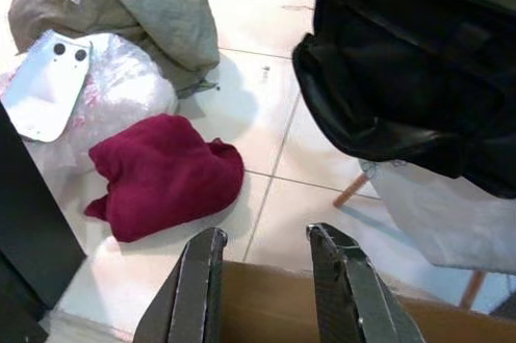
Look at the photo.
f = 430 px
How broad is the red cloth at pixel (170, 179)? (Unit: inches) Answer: 12.9 inches
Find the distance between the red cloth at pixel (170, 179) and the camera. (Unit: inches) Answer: 35.8 inches
